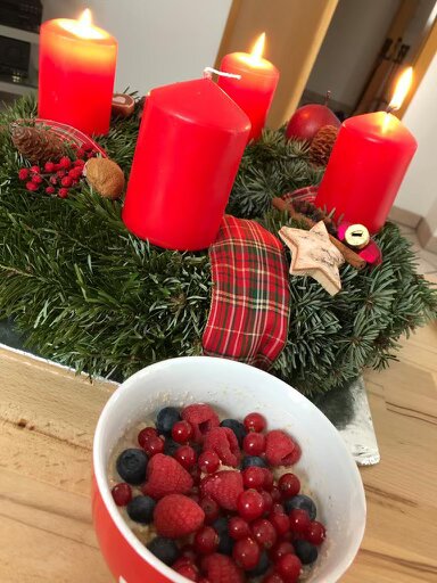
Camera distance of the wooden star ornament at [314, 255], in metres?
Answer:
0.453 m.
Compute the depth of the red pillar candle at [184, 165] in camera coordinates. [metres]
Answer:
0.415 m.
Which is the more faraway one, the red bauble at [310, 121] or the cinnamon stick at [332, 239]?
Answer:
The red bauble.
